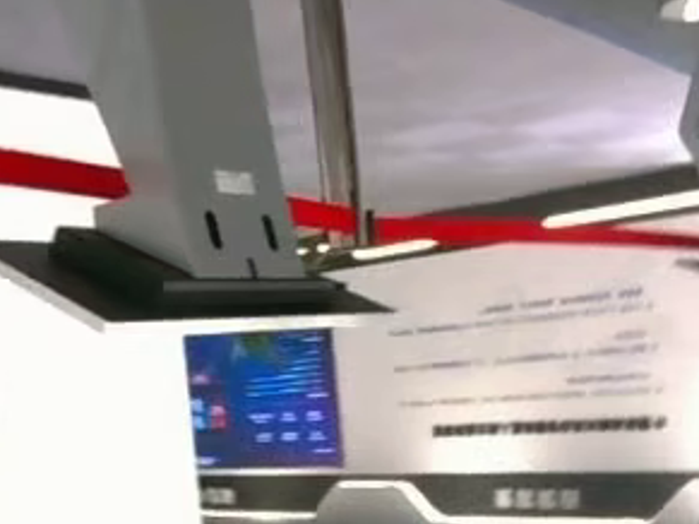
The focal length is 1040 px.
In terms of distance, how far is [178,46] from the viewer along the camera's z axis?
1.31 m

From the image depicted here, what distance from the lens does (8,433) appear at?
125.40 inches

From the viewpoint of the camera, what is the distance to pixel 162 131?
1255mm

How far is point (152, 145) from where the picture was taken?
4.150 ft

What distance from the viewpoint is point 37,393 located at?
129.56 inches

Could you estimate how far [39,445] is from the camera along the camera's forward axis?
3.27 metres

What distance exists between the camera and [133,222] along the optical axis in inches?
50.87

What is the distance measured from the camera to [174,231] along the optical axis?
1235mm
